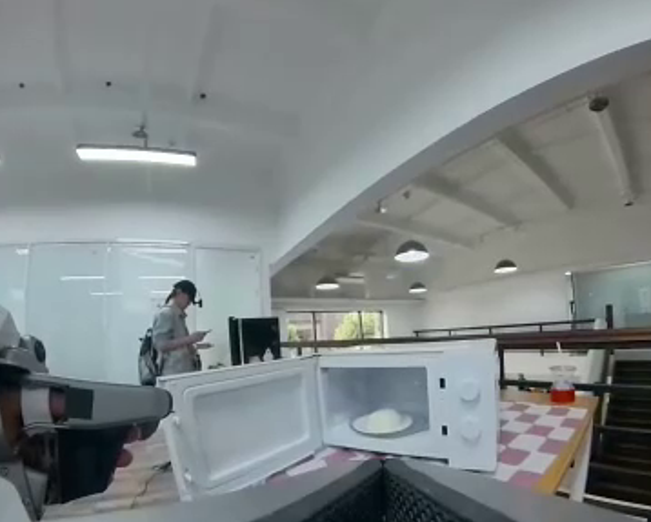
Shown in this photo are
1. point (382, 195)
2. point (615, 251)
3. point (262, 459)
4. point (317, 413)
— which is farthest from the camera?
point (615, 251)

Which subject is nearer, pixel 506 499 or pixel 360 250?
pixel 506 499

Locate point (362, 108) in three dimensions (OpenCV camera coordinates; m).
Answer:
(0.290, -1.402, 2.431)

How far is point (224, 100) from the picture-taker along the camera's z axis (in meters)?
3.246

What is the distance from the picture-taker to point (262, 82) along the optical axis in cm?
303.3

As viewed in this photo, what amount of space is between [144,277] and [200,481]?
148.99 inches

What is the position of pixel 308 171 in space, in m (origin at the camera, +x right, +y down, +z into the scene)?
(-0.218, -1.049, 3.311)

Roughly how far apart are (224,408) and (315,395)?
0.250 meters

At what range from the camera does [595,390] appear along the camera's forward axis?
0.657m

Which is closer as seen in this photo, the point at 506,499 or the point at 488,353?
the point at 506,499

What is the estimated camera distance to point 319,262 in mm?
5725

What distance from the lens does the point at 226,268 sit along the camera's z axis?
396.6 cm

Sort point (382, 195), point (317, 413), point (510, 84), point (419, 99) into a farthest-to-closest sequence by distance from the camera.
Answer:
1. point (382, 195)
2. point (419, 99)
3. point (510, 84)
4. point (317, 413)

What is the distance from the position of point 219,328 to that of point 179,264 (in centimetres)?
101.8

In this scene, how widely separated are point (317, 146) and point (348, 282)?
10.924 feet

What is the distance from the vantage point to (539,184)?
4.200m

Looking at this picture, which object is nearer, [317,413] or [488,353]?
[488,353]

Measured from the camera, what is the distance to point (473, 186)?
4.626 metres

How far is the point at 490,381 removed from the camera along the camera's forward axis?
1.357ft

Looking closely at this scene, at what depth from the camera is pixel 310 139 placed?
133.85 inches

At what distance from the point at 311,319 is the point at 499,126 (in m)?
4.707

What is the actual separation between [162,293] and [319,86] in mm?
3180

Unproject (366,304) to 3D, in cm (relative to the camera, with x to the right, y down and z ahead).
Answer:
(88.9, 95.5, 598.8)
